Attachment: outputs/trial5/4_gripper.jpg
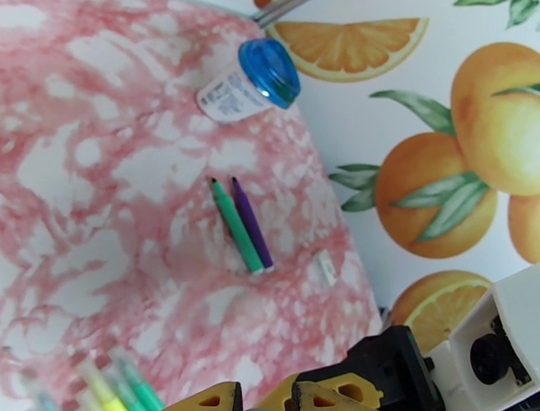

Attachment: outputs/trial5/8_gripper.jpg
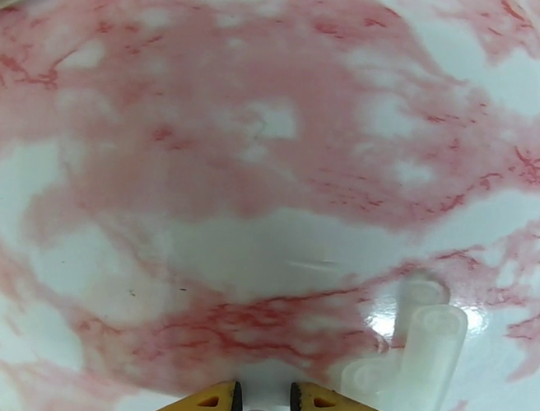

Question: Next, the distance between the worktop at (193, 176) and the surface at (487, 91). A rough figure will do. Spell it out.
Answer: seven centimetres

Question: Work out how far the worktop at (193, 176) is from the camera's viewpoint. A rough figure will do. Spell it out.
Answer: seven centimetres

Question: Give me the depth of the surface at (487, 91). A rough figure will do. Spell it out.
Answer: six centimetres

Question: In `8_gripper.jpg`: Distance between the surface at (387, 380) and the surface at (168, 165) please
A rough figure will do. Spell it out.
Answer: eight centimetres

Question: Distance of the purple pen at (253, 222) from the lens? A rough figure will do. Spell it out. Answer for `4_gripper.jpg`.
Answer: forty-two centimetres

